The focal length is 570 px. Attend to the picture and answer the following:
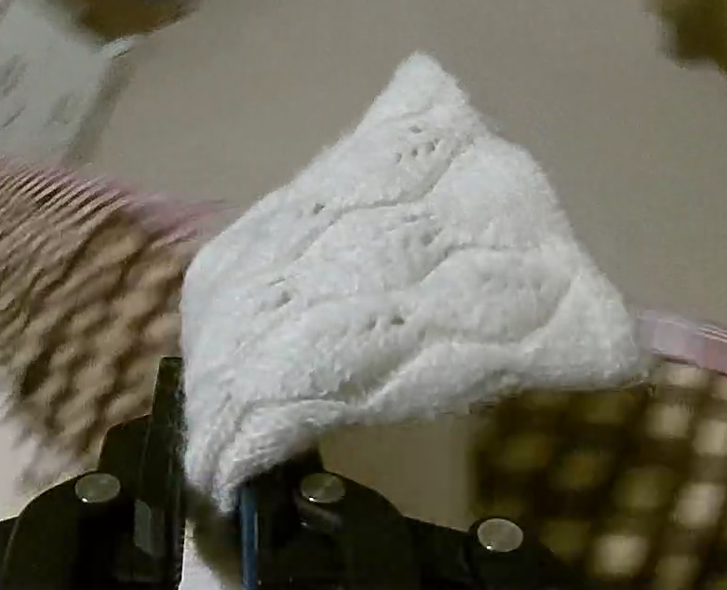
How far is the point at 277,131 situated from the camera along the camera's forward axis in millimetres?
984

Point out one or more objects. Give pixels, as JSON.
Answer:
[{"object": "bedspread", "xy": [45, 285]}, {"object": "white knitted garment", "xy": [398, 274]}]

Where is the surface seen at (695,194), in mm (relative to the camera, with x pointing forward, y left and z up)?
(591, -405, 100)

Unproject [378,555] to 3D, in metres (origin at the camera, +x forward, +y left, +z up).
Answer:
(0.071, -0.004, -0.034)

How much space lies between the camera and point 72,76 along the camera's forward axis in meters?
1.303

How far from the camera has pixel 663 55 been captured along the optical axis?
2.168 ft

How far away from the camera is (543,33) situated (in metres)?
0.777

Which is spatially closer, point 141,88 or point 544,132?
point 544,132

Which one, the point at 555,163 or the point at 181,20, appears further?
the point at 181,20

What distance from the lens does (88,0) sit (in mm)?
1224

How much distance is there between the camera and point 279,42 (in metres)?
1.082

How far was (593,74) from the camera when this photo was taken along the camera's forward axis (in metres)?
0.712

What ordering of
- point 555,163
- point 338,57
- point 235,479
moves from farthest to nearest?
point 338,57 → point 555,163 → point 235,479

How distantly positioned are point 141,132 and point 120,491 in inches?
51.10

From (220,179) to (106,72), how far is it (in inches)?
27.84

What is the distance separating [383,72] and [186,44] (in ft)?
2.115

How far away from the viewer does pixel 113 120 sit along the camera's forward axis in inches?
51.37

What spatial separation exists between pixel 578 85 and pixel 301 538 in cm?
77.9
